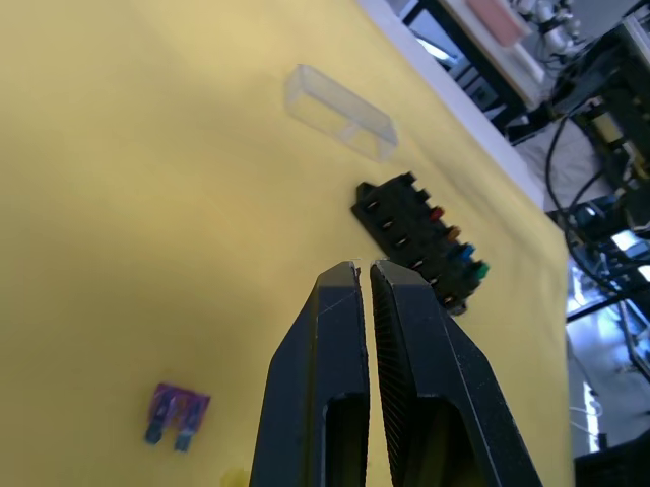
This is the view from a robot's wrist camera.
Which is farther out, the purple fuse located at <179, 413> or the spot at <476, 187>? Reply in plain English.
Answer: That would be the spot at <476, 187>.
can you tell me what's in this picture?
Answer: a dark two-fingered gripper is over a yellow tabletop with a small purple fuse, a black block holding colourful pieces and a clear plastic box, with cables and equipment in the background.
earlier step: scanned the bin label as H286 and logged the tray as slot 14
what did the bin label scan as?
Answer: it scanned as H286
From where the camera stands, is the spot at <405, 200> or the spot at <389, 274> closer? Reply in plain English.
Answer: The spot at <389, 274>, it seems.
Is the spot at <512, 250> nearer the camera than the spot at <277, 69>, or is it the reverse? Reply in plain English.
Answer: That would be the spot at <277, 69>.
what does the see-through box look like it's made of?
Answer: it looks like clear plastic.
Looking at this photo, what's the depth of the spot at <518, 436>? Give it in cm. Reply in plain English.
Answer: Roughly 5.7 cm from the viewpoint.
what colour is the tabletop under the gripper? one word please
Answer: yellow
